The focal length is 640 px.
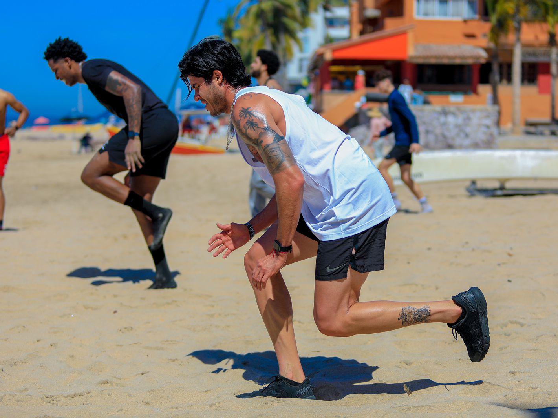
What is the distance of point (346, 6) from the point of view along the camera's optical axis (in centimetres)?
7120

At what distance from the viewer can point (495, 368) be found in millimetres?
3340

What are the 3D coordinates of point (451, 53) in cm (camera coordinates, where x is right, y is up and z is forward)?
(828, 750, 3048)

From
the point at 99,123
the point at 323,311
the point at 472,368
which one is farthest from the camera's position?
the point at 99,123

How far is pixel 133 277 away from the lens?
18.7 feet

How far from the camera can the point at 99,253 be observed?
6.75 m

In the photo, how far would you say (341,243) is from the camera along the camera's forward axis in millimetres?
2830

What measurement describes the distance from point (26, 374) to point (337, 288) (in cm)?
176

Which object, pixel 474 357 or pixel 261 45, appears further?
pixel 261 45

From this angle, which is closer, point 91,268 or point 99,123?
point 91,268

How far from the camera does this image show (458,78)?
3219 centimetres

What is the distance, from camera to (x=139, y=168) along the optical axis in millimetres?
5007

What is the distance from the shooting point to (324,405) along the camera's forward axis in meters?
2.91

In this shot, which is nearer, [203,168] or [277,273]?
[277,273]

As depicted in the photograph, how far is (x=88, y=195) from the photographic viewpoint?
40.0ft

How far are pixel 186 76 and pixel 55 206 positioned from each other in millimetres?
8545

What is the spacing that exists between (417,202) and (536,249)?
443 cm

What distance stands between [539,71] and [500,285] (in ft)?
110

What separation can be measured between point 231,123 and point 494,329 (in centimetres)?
225

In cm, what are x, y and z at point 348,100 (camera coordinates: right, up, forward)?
(272, 428, 2501)

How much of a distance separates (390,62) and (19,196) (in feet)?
78.9

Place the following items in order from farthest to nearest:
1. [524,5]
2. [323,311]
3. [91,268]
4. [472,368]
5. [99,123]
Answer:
[99,123]
[524,5]
[91,268]
[472,368]
[323,311]

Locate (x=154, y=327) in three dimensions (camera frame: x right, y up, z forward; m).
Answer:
(-0.83, -0.79, 4.24)
